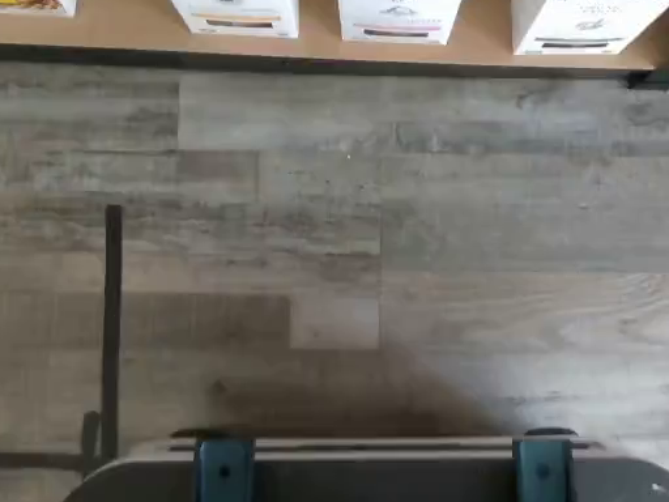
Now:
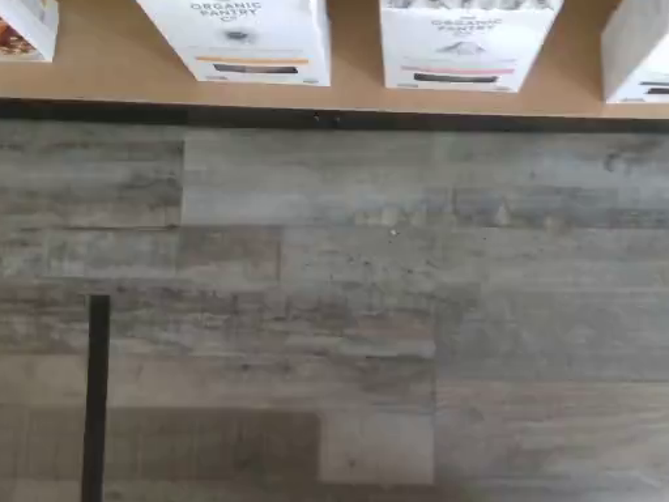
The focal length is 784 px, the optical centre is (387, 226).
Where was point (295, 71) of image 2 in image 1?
[271, 26]
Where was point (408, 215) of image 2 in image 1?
[361, 143]
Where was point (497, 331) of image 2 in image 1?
[429, 234]
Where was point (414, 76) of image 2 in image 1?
[364, 31]
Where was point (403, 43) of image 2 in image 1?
[354, 7]
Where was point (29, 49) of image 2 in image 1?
[57, 5]
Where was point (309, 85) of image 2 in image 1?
[281, 37]
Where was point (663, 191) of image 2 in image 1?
[560, 125]
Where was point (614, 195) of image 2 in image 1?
[522, 128]
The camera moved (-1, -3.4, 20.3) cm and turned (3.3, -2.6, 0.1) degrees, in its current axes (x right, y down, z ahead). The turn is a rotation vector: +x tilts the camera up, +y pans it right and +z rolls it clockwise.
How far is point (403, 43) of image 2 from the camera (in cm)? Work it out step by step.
Match in image 1: (354, 7)
Lens distortion: small
Corrected for the turn = (354, 7) rotated by (-3.3, 2.6, -0.1) degrees = (389, 55)
Disparity in x = 389 − 403 = -14 px
Pixels from centre = 389 − 387 = 2 px
Depth = (focal length × move right − pixels from centre × move ahead) / disparity = (784 × (-1) − 2 × 20.3) / (-14) = (-784 − 40.6) / (-14) = -824.6 / (-14) = 58.9 cm
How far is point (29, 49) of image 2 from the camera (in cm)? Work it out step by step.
Match in image 1: (57, 5)
Lens distortion: small
Corrected for the turn = (57, 5) rotated by (-3.3, 2.6, -0.1) degrees = (102, 57)
Disparity in x = 102 − 29 = 73 px
Pixels from centre = 102 − 387 = -285 px
Depth = (focal length × move right − pixels from centre × move ahead) / disparity = (784 × (-1) − (-285) × 20.3) / 73 = (-784 − (-5785.5)) / 73 = 5001.5 / 73 = 68.5 cm
